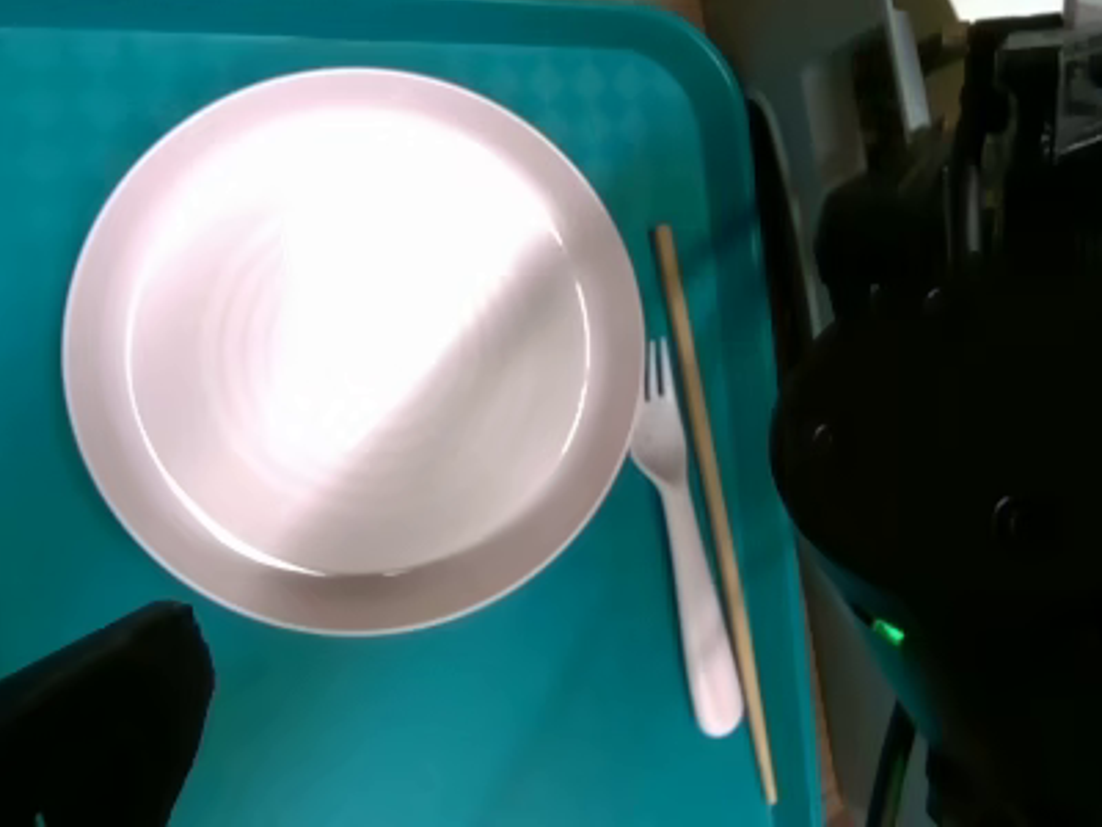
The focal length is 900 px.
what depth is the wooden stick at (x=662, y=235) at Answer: That's 35.5 centimeters.
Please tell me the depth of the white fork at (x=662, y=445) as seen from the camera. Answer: It's roughly 34.7 centimeters from the lens.
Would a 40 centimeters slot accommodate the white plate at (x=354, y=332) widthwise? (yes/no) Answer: yes
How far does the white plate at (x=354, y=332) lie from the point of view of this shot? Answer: Roughly 30.7 centimeters.
